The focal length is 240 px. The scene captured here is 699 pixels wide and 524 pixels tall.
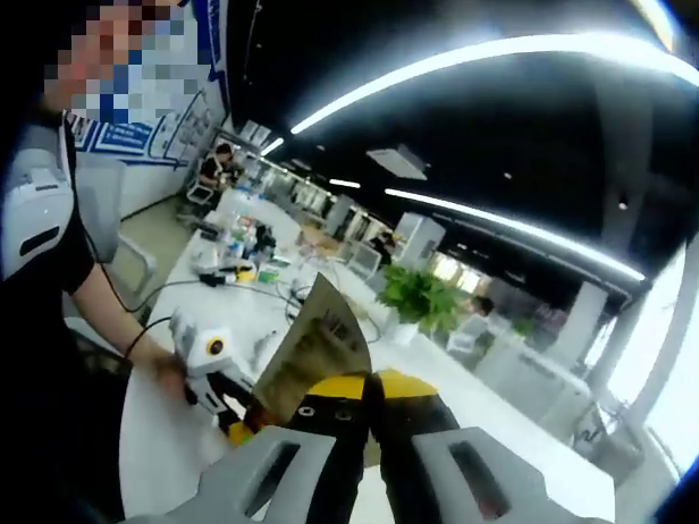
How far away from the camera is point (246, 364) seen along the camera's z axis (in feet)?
1.419

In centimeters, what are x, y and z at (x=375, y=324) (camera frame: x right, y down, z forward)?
(11.2, 28.0, 104.4)

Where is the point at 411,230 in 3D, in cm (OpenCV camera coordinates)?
(146.9, -74.8, 559.4)

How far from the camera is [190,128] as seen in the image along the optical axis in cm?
320.8

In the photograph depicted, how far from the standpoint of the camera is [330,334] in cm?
13.3

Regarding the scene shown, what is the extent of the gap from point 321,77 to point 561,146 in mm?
3257

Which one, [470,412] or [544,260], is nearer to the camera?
[470,412]

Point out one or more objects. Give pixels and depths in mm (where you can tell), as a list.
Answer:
- white table (157, 434)
- potted plant (415, 296): 871 mm

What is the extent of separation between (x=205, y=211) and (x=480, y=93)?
4.059m

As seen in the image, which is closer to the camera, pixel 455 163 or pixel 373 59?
pixel 373 59

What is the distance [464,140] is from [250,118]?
540.7 centimetres

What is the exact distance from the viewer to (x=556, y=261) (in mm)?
3702

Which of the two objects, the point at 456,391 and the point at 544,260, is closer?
the point at 456,391

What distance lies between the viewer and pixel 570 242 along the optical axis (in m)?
2.670

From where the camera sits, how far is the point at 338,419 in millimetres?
71

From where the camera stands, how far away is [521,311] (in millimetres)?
4124

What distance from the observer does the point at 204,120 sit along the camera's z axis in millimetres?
3704

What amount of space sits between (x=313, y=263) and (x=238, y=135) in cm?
551.4
